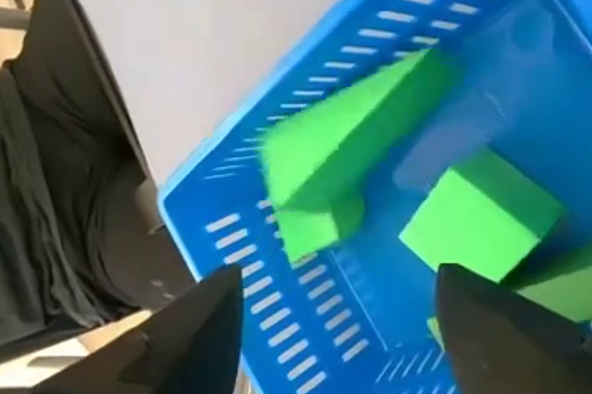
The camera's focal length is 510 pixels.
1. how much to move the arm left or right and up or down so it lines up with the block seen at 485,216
Right by 4.2 cm, up by 0.3 cm
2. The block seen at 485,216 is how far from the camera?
13.5 cm
